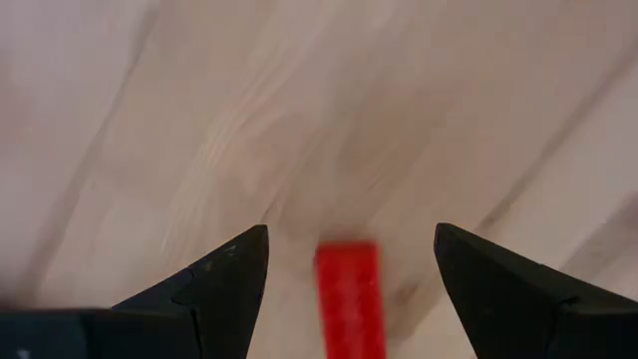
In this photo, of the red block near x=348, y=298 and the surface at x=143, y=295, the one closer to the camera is the surface at x=143, y=295.
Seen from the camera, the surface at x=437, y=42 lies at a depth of 14.5 cm.
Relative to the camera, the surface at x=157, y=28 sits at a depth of 15.4 cm.
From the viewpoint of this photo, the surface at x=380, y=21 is 14.5 cm away.
